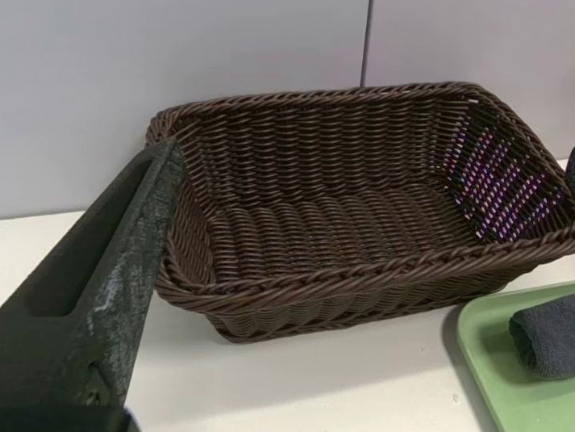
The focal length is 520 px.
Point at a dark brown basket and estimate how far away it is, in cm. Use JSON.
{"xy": [377, 201], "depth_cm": 48.5}
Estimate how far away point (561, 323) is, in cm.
34.4
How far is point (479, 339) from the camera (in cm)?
38.2
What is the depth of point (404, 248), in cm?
44.1
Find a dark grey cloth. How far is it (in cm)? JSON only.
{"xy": [571, 333], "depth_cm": 34.0}
